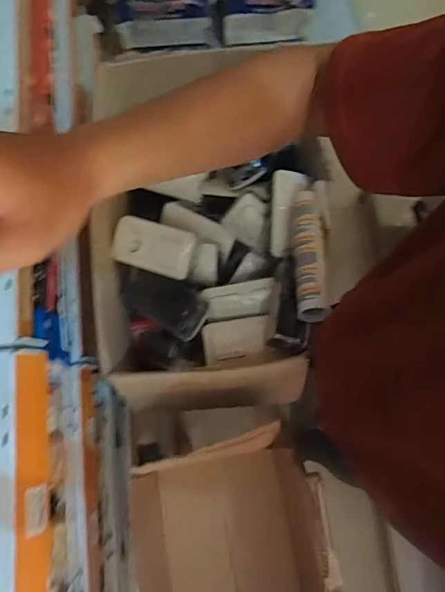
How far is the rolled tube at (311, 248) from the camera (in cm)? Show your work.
Opposite edges: (303, 190), (314, 323)
True span ≈ 20.1 cm
Span in pixels = √((314 - 303)² + (323 - 190)²) = 133 px
Focal length ≈ 430 px
Distance = focal length × true span / span in pixels = 430 × 20.1 / 133 = 65.0 cm
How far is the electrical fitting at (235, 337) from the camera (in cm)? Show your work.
Opposite edges: (203, 345), (267, 336)
True span ≈ 10.9 cm
Span in pixels = √((267 - 203)² + (345 - 336)²) = 65 px
Distance = focal length × true span / span in pixels = 430 × 10.9 / 65 = 72.1 cm
